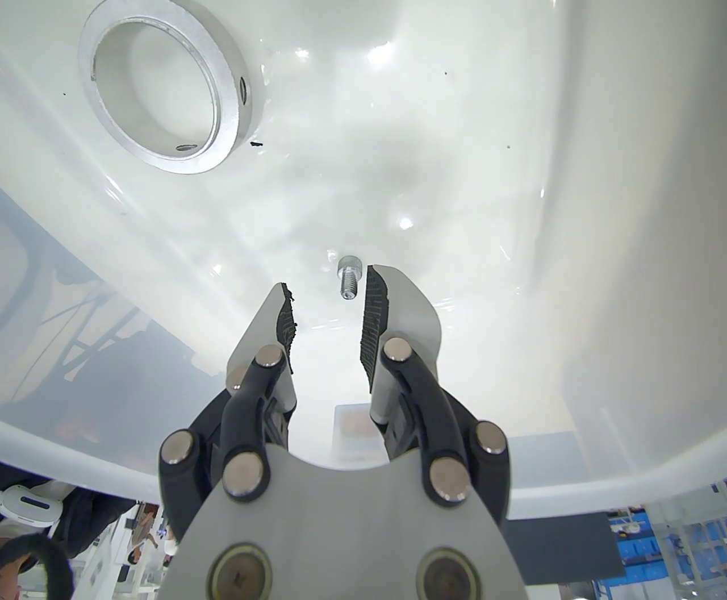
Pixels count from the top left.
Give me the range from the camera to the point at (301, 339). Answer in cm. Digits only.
19.6
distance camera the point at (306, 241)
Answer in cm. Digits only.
13.1
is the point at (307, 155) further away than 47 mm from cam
Yes
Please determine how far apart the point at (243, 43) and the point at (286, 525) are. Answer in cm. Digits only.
12.3
